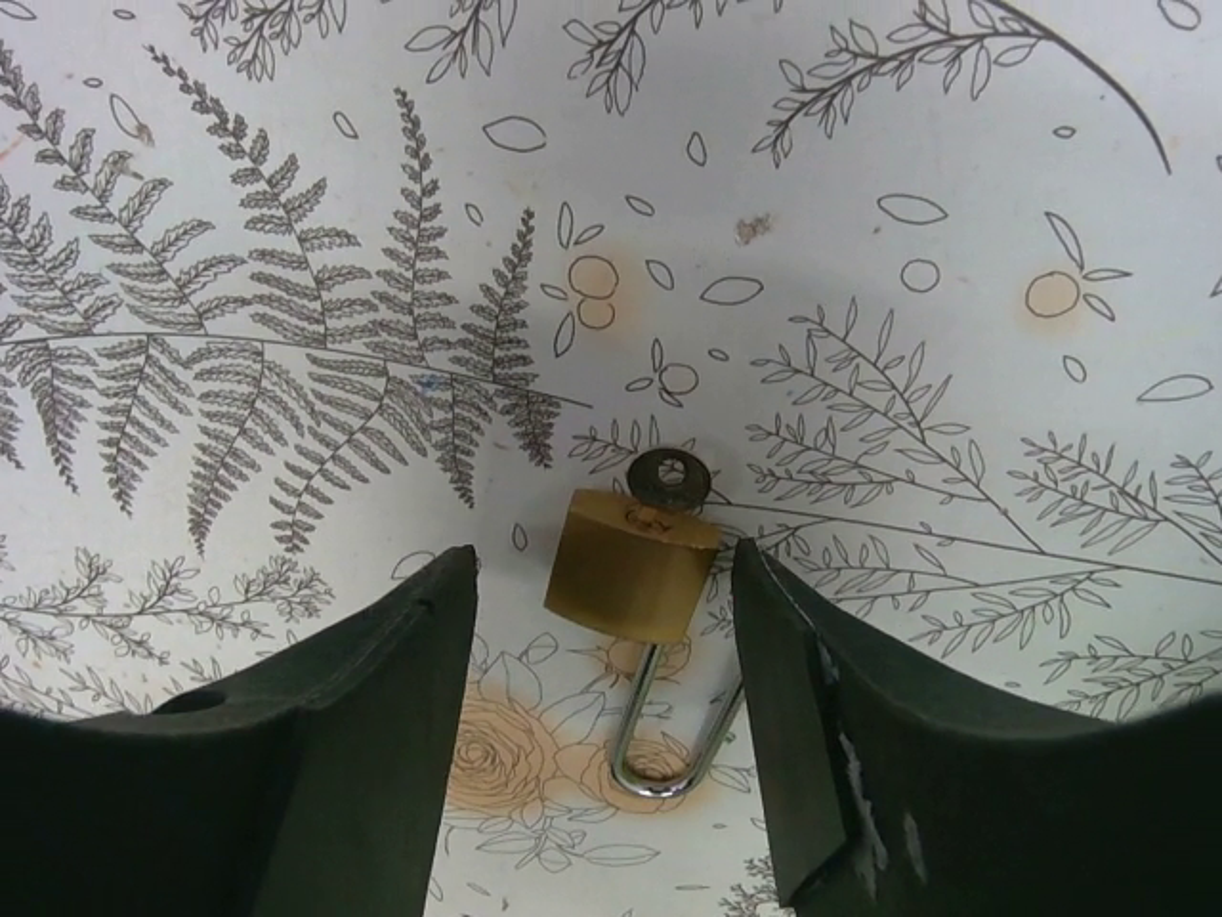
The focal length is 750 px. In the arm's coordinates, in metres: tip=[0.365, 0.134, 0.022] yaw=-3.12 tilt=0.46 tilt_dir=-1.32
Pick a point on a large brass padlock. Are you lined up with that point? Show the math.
Large brass padlock: pixel (634, 554)
Going straight down, the gripper lands at: (604, 563)
Gap right in the image ~ 0.006 m
Gap up in the image ~ 0.006 m
Image right, in the arm's axes = (cos(yaw), sin(yaw)) = (cos(-3.12), sin(-3.12)) = (-1.000, -0.022)
Image up, in the arm's axes = (-sin(yaw), cos(yaw)) = (0.022, -1.000)
Move = gap right * image right + gap up * image up = 0.006 * (-1.000, -0.022) + 0.006 * (0.022, -1.000) = (-0.006, -0.006) m
Target = tip + move = (0.365, 0.134) + (-0.006, -0.006) = (0.359, 0.128) m
Length of the move = sqrt((-0.006)**2 + (-0.006)**2) = 0.008 m
Lined up (within 0.02 m)? 0.008 < 0.02, so yes
